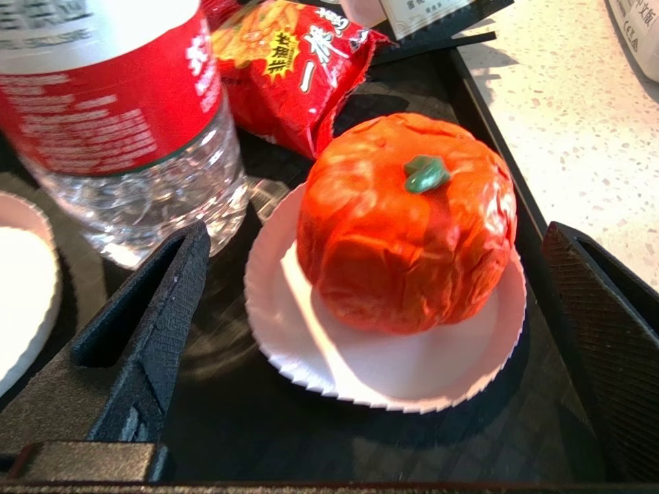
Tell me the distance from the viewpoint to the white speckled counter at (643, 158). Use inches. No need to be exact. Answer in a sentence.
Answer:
The distance from the camera to the white speckled counter at (643, 158) is 9 in.
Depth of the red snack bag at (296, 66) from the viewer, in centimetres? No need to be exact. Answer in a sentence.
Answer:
The distance between the lens and the red snack bag at (296, 66) is 19 cm.
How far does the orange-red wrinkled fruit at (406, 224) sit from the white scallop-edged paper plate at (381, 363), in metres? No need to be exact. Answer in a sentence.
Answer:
As the crow flies, the white scallop-edged paper plate at (381, 363) to the orange-red wrinkled fruit at (406, 224) is 0.06 m.
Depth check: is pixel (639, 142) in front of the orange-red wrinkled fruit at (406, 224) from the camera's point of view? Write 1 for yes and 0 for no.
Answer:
0
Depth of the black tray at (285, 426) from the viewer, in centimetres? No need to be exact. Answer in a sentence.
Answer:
The black tray at (285, 426) appears at a camera distance of 15 cm.
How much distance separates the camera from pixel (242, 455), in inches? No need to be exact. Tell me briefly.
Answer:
The distance from the camera to pixel (242, 455) is 6 in.
